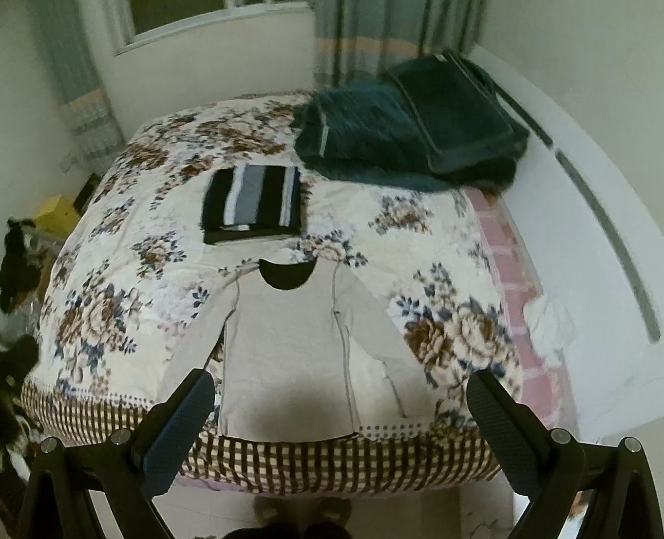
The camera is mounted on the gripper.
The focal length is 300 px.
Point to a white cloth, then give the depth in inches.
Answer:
x=550, y=329, 28.0 in
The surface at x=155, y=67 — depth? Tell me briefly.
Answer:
Looks like 54.6 in.
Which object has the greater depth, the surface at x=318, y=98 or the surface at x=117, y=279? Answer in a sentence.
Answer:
I think the surface at x=318, y=98.
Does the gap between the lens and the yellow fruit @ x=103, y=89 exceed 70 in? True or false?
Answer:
No yellow fruit in view, so I can't say.
